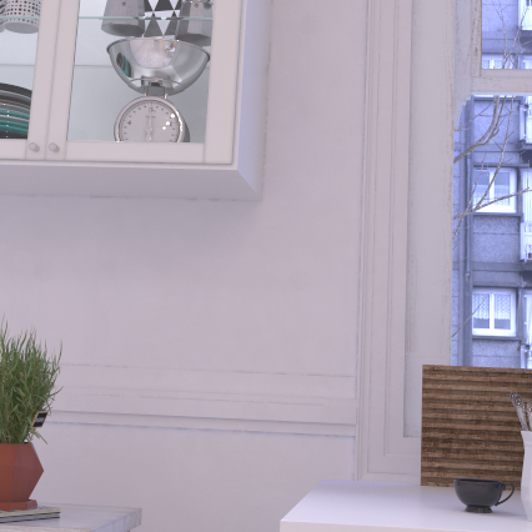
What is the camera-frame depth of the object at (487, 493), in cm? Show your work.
Edge pixels: (453, 485), (514, 489)
Actual size across the view ≈ 9.8 cm
Apparent size = √((514 − 453)² + (489 − 485)²) = 61 px
Focal length ≈ 1110 px
Depth = focal length × actual size / apparent size = 1110 × 9.8 / 61 = 178.3 cm
